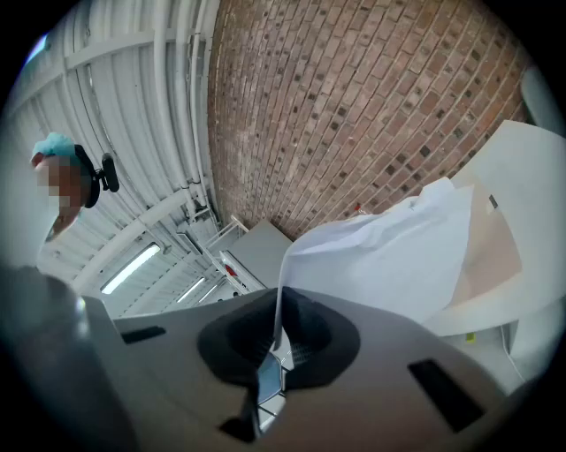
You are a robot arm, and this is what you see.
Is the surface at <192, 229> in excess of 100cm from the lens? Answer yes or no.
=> Yes
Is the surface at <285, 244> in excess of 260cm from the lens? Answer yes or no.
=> No
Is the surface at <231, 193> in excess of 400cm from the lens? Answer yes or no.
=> No
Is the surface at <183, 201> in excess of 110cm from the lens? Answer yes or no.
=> Yes
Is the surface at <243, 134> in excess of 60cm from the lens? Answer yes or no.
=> Yes
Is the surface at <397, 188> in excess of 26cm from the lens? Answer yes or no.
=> Yes
